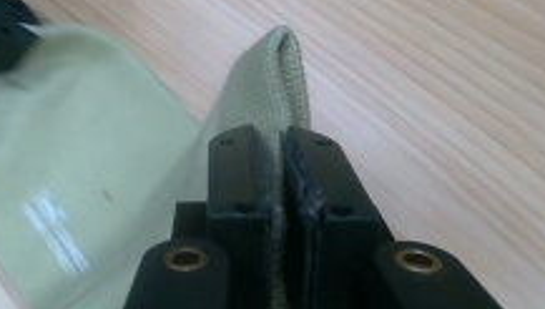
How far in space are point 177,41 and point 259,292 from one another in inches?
5.64

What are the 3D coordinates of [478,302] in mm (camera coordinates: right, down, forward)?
(24, 17, 66)

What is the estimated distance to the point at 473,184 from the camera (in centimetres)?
18.5

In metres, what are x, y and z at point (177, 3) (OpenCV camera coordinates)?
(-0.038, -0.059, 0.211)

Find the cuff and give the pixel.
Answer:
(275, 86)

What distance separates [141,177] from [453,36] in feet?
0.409

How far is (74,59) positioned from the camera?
0.646ft

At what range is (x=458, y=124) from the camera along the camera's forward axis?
0.194 metres

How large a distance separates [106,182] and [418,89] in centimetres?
11.3

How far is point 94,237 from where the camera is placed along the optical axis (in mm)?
168

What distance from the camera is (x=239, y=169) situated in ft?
0.296

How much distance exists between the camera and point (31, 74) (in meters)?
0.192

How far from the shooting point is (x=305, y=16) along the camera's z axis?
0.211m

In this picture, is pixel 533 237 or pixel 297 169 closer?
pixel 297 169

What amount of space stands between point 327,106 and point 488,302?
133mm

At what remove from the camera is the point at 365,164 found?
0.186 metres

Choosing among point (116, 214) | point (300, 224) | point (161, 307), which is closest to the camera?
point (161, 307)

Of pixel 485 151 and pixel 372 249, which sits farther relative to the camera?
pixel 485 151
